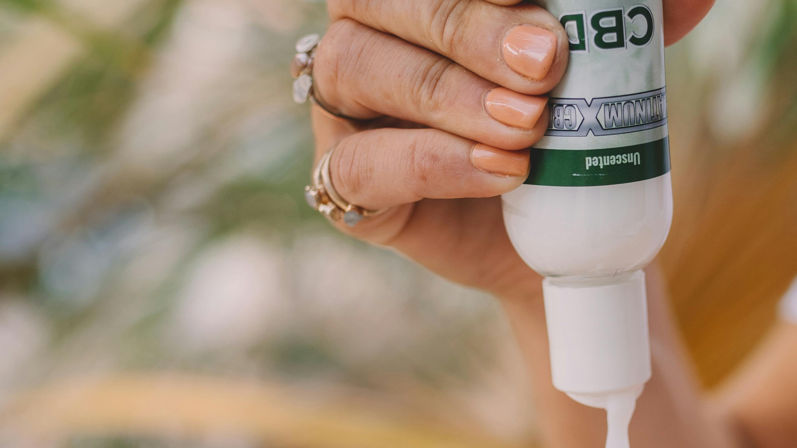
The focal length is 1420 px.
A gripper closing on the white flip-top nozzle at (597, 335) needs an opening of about 21 millimetres.
